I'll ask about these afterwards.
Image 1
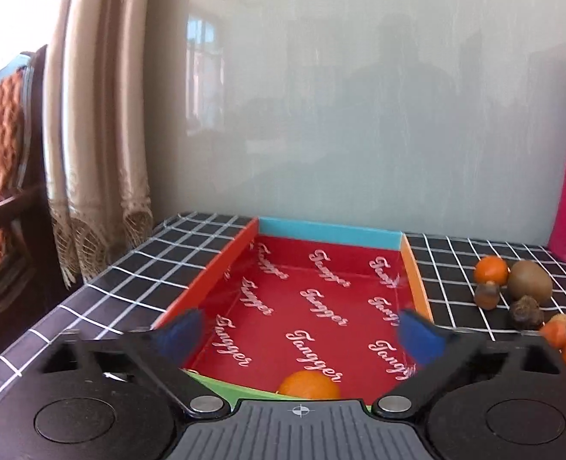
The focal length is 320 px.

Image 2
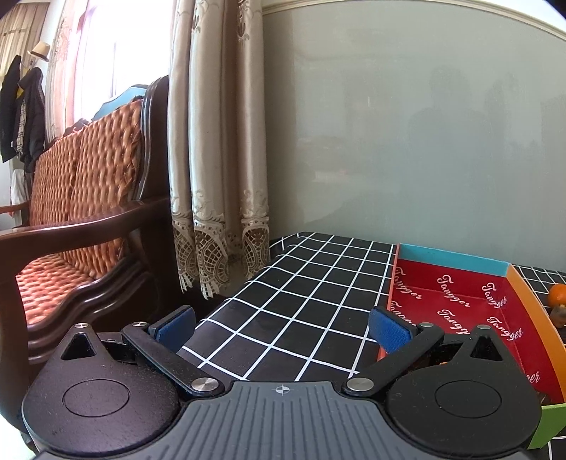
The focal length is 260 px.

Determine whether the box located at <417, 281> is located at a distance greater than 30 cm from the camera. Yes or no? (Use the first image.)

no

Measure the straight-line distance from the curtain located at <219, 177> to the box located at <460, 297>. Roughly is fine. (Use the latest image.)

Approximately 46 cm.

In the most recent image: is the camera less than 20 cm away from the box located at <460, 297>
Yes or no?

no

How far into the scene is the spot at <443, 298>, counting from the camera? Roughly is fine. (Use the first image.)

Maybe 32 cm.

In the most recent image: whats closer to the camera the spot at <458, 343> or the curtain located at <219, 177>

The spot at <458, 343> is the nearer one.

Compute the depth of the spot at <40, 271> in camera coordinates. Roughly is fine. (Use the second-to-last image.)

Close to 55 cm.

